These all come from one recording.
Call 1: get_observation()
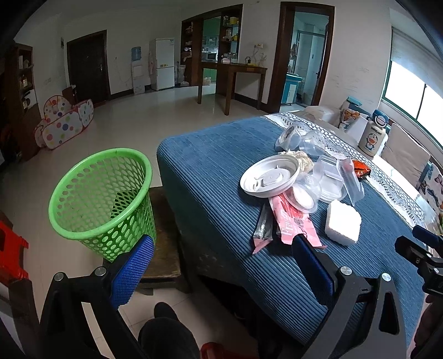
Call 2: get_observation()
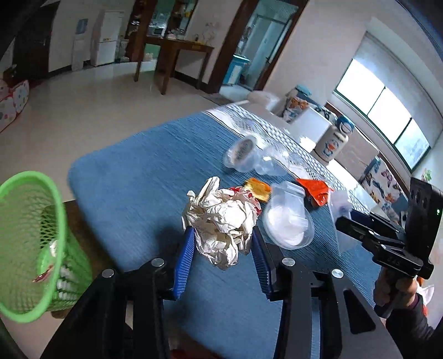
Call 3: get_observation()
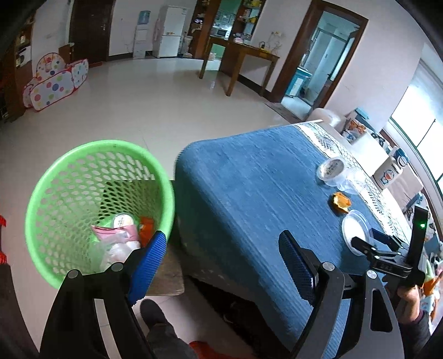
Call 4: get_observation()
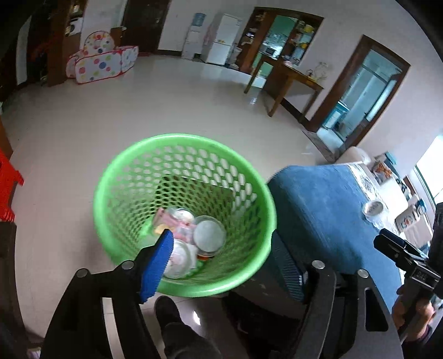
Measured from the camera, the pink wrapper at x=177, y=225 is 0.392 meters away.
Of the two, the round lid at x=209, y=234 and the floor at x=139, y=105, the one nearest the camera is the round lid.
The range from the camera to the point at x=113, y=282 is 0.058 meters.
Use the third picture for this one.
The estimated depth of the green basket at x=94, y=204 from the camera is 0.331 meters.
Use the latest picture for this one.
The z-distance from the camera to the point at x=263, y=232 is 0.244 meters.
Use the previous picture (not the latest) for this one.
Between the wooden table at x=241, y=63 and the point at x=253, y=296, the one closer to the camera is the point at x=253, y=296.
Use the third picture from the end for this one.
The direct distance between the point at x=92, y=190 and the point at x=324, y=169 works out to 0.554 meters.
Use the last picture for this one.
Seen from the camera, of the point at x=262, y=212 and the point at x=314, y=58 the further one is the point at x=314, y=58.
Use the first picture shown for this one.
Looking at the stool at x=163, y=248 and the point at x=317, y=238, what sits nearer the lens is the point at x=317, y=238.
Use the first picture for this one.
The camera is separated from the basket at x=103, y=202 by 0.431 meters.
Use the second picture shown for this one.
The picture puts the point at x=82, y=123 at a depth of 1.171 meters.
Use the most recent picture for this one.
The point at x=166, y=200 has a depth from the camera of 0.418 meters.
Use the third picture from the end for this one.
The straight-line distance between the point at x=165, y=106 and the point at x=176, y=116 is 0.257 meters.
